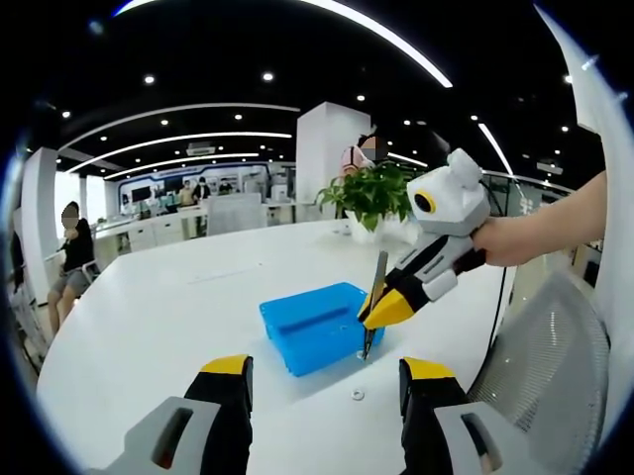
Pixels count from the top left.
1. How far into the scene is the point at (x=195, y=397), counting from the camera? No need to be exact.
57 millimetres
2. Which one is more distant from the lens: the point at (x=256, y=370) or the point at (x=362, y=128)?
The point at (x=362, y=128)
3. how about the point at (x=352, y=187), is it farther than 500 millimetres from the camera
True or false?
True
4. Which of the point at (x=300, y=201) and the point at (x=296, y=378) is the camera farther from?
The point at (x=300, y=201)
5. i need the depth for the point at (x=457, y=225)
No need to be exact.
165 millimetres
